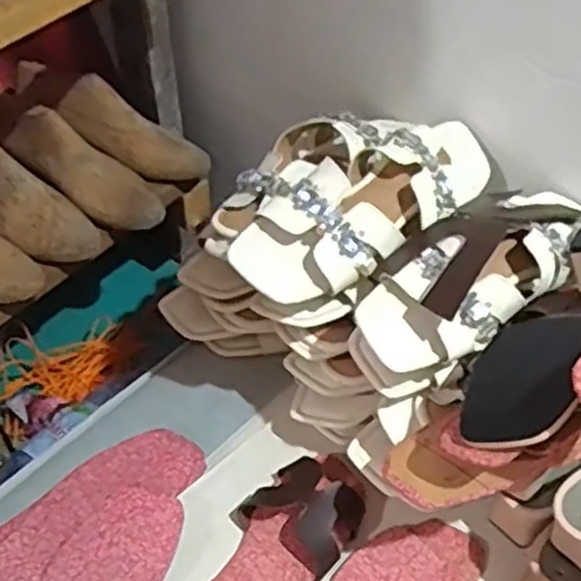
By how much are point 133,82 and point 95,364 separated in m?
0.331

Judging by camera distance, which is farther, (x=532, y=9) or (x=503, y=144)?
(x=503, y=144)

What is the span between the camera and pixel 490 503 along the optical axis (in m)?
0.655

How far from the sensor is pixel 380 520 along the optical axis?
25.68 inches

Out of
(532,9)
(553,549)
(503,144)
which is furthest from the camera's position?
(503,144)

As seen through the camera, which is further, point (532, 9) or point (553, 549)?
point (532, 9)

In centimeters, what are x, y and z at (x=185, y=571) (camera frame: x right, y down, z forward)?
(-8.7, 23.4, 60.4)

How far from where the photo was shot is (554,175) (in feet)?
2.282

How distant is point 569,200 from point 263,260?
0.290m

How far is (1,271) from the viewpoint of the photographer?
2.592 ft

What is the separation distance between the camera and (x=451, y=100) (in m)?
0.731

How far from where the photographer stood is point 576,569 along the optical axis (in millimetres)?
554

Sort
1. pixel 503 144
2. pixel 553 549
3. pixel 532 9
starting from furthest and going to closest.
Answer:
1. pixel 503 144
2. pixel 532 9
3. pixel 553 549

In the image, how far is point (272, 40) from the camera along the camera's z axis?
36.54 inches

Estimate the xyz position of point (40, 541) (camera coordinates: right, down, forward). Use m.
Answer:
(-0.206, 0.209, 0.611)

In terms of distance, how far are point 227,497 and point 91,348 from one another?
0.378m

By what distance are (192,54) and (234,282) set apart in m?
0.350

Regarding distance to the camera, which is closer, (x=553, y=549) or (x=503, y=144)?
(x=553, y=549)

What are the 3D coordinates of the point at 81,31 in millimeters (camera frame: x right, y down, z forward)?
(-234, -283, 940)

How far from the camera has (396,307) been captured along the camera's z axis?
1.960ft

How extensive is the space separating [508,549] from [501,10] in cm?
44.9

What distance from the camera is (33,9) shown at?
0.657 m

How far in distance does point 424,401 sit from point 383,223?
0.486 feet
